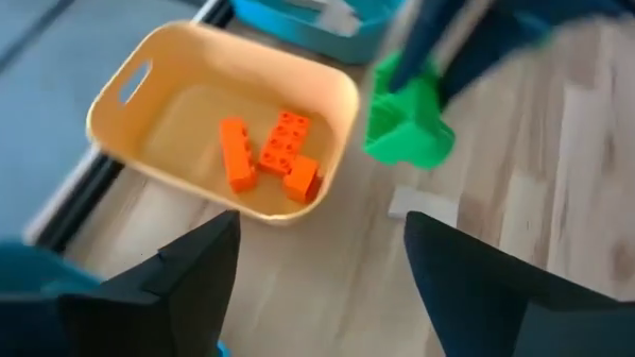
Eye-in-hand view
### Which side of the bright green block @ 409,137 is its near side to the gripper, right or left, as the camera sees it?
left

### If the gripper swept sideways toward the bright green block @ 409,137, which of its sides, left or right, would the gripper reach last, as seen from the camera?
right

### Rebuilding this photo as paper cutout layers, should the bright green block @ 409,137 be placed in front of the red-orange block @ 237,154?
yes

